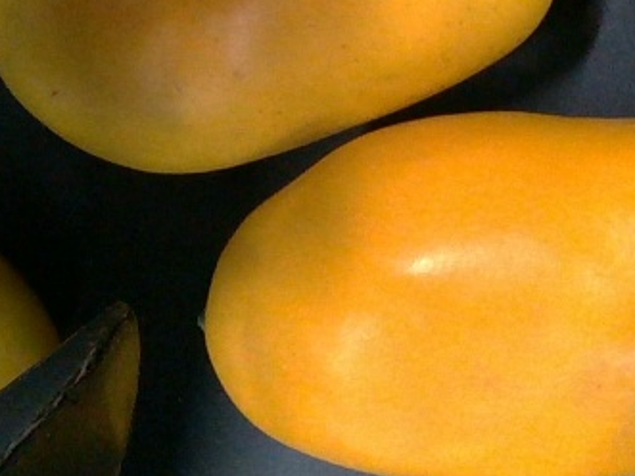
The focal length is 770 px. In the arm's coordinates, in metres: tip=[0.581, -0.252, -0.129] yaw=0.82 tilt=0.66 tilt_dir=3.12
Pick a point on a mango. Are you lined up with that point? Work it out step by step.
Mango: pixel (561, 292)
Where the gripper would land, going straight down: (468, 325)
Offset right in the picture: about 0.012 m
Offset up in the picture: about 0.005 m
Picture right, in the arm's axes = (cos(yaw), sin(yaw)) = (cos(0.82), sin(0.82)) = (0.682, 0.731)
Picture up, in the arm's axes = (-sin(yaw), cos(yaw)) = (-0.731, 0.682)
Move = offset right * picture right + offset up * picture up = 0.012 * (0.682, 0.731) + 0.005 * (-0.731, 0.682) = (0.005, 0.012) m
Goal = tip + move = (0.581, -0.252) + (0.005, 0.012) = (0.586, -0.240) m
Length of the move = sqrt(0.005^2 + 0.012^2) = 0.013 m
Lined up (within 0.02 m)? 0.013 < 0.02, so yes
